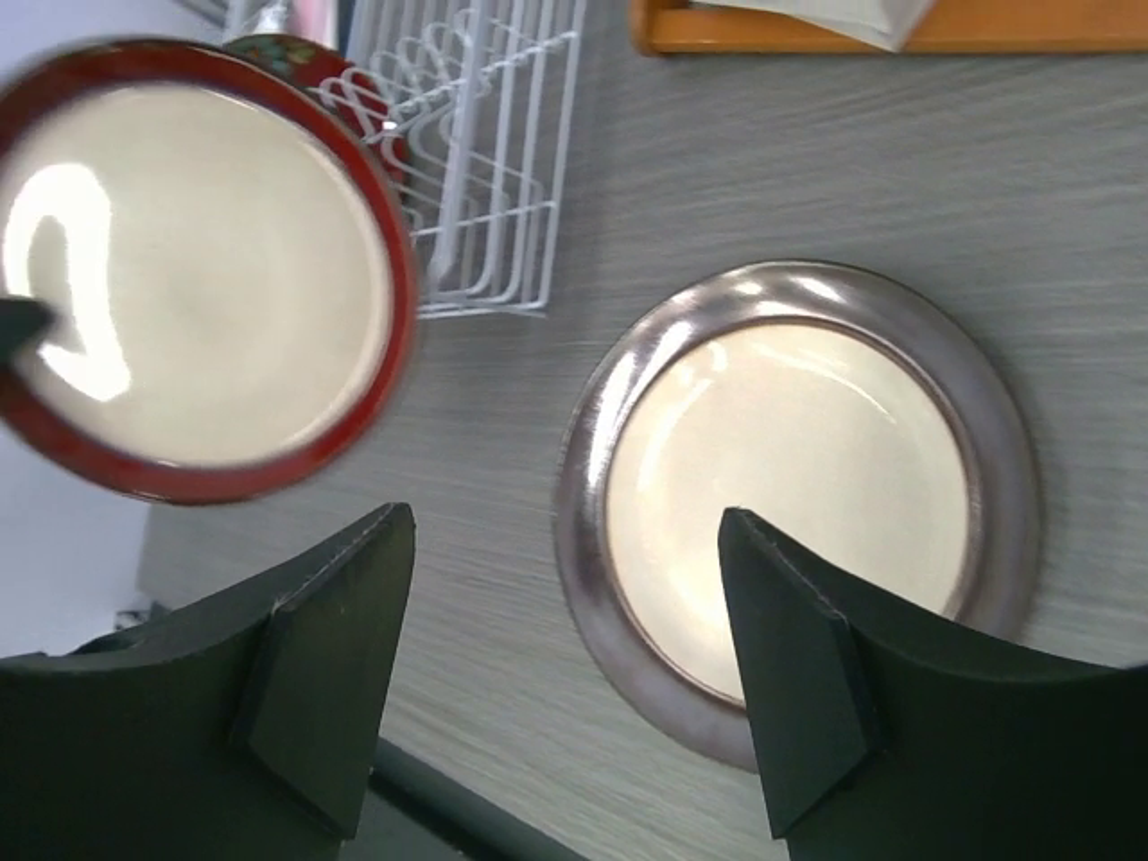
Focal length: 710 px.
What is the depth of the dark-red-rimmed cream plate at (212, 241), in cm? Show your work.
Physical size ≈ 19.8 cm
Edges: (208, 49), (208, 501)
Size in pixels = 501 − 49 = 452 px
Distance = focal length × physical size ÷ size in pixels = 710 × 19.8 ÷ 452 = 31.1 cm
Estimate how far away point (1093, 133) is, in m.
0.271
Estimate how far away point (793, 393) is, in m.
0.306
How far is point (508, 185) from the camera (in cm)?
48.5
